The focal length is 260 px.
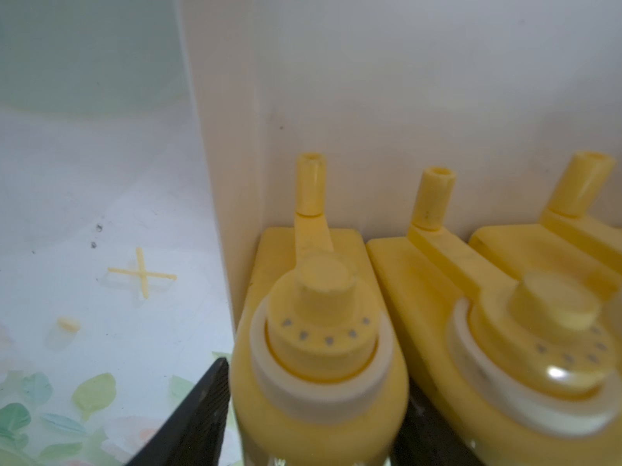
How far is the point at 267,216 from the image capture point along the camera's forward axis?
0.121 metres

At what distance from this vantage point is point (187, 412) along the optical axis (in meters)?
0.070

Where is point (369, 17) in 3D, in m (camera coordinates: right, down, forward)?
(0.020, -0.068, 0.086)

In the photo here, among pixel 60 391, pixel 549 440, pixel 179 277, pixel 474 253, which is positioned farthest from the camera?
pixel 60 391

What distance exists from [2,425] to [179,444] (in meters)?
0.267

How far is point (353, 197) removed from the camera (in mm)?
118

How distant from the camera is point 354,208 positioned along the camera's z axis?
0.396 ft

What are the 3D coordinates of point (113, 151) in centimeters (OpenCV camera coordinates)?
(-8.0, -3.1, 10.5)

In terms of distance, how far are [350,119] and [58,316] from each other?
188 mm

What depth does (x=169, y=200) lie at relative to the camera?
0.381 ft

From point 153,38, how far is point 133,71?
0.013m

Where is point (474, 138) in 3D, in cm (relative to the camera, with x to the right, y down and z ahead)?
(6.7, -3.7, 10.7)

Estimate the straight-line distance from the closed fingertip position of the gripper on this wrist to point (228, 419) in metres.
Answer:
0.134

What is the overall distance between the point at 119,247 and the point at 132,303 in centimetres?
3.5

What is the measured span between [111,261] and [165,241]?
3.2cm

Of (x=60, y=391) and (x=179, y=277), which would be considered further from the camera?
(x=60, y=391)

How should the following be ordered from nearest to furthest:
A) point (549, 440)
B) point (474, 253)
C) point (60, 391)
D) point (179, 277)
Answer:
point (549, 440)
point (474, 253)
point (179, 277)
point (60, 391)

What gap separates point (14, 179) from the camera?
109mm

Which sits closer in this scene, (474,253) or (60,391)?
(474,253)

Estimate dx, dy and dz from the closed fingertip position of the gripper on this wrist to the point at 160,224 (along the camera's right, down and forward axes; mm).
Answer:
(-69, -52, 25)

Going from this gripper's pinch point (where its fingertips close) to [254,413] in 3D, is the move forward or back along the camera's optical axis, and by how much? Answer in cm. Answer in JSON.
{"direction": "back", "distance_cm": 3.8}

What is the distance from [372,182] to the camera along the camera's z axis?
115 mm

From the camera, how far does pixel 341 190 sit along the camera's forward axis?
0.116 metres

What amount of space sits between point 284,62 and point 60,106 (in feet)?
0.282

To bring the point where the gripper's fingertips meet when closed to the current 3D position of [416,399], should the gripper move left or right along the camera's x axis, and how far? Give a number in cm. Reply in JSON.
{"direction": "right", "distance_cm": 3.0}

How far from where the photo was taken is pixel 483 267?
0.078 meters

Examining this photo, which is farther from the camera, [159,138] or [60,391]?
[60,391]
